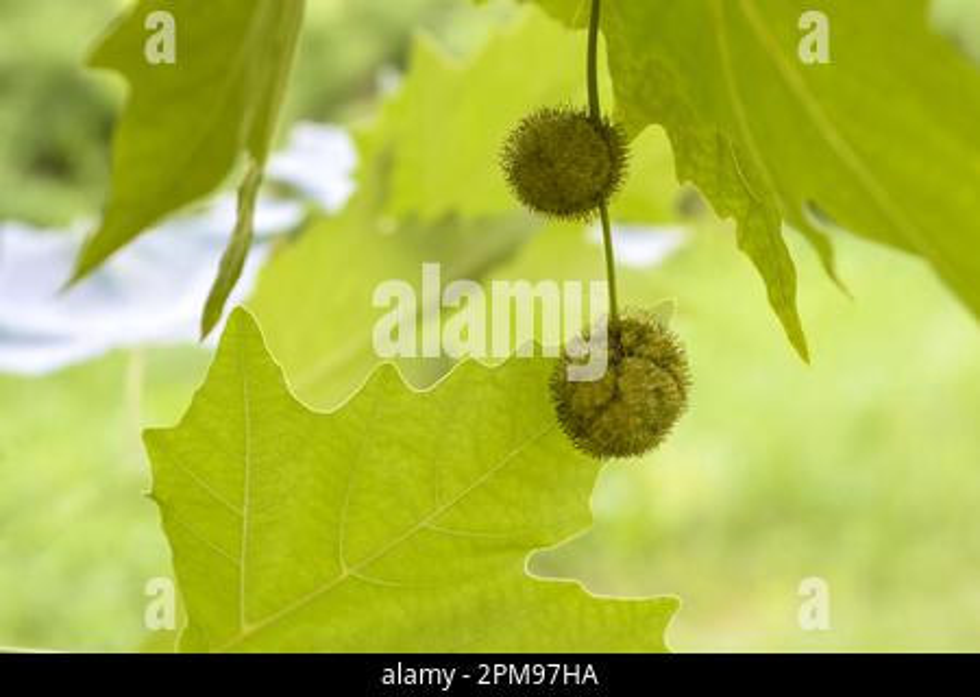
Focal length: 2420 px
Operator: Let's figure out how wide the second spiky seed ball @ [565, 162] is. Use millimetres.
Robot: 25 mm
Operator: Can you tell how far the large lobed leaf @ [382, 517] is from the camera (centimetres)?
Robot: 50.3 cm
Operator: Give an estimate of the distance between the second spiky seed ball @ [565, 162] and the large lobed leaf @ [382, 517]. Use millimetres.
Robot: 83 mm
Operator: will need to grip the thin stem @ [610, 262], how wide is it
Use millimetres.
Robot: 2 mm
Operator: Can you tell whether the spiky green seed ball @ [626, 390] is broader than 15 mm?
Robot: yes
